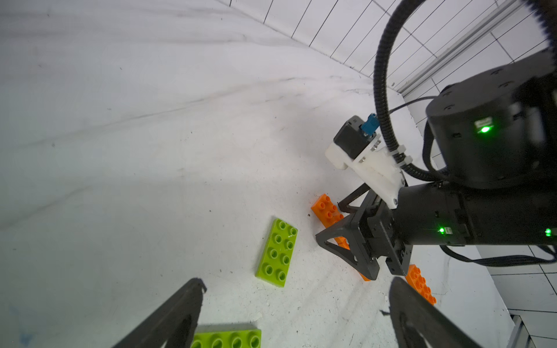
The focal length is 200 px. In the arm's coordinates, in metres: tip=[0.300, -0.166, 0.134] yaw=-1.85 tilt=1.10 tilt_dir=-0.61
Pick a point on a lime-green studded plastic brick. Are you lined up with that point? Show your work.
Lime-green studded plastic brick: at (273, 265)
Going straight down, the gripper lands at: (219, 291)
Gap right in the image ≈ 0.051 m
Gap up in the image ≈ 0.023 m
Image right, in the arm's axes = (cos(yaw), sin(yaw)) = (cos(-1.85), sin(-1.85)) = (-0.276, -0.961)
Image up, in the arm's axes = (-sin(yaw), cos(yaw)) = (0.961, -0.276)
Move = gap right * image right + gap up * image up = 0.051 * (-0.276, -0.961) + 0.023 * (0.961, -0.276) = (0.008, -0.055) m
Target = tip + move = (0.300, -0.166) + (0.008, -0.055) = (0.308, -0.221) m
Distance to move = sqrt(0.008^2 + (-0.055)^2) = 0.056 m
Lined up (within 0.02 m)? 0.056 >= 0.02, so no
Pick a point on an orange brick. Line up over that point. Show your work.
Orange brick: at (416, 280)
Going straight down, the gripper lands at: (219, 291)
Gap right in the image ≈ 0.318 m
Gap up in the image ≈ 0.017 m
Image right, in the arm's axes = (cos(yaw), sin(yaw)) = (cos(-1.85), sin(-1.85)) = (-0.276, -0.961)
Image up, in the arm's axes = (-sin(yaw), cos(yaw)) = (0.961, -0.276)
Move = gap right * image right + gap up * image up = 0.318 * (-0.276, -0.961) + 0.017 * (0.961, -0.276) = (-0.071, -0.310) m
Target = tip + move = (0.300, -0.166) + (-0.071, -0.310) = (0.229, -0.476) m
Distance to move = sqrt((-0.071)^2 + (-0.310)^2) = 0.318 m
Lined up to begin with (within 0.02 m)? 0.318 >= 0.02, so no
